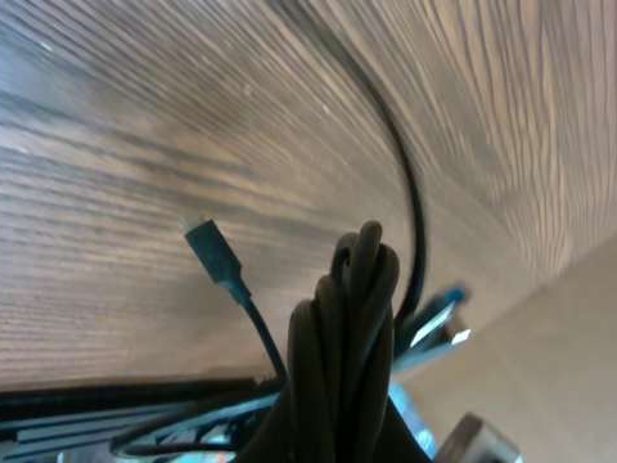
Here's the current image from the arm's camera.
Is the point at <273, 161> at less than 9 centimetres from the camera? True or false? False
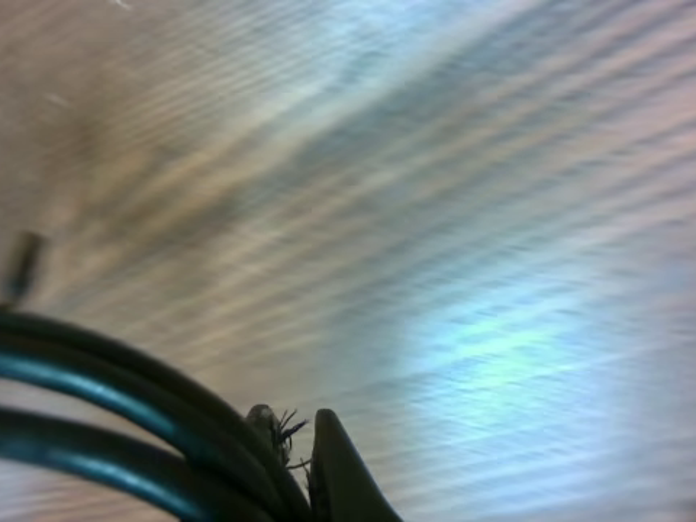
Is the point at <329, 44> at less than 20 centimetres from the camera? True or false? True
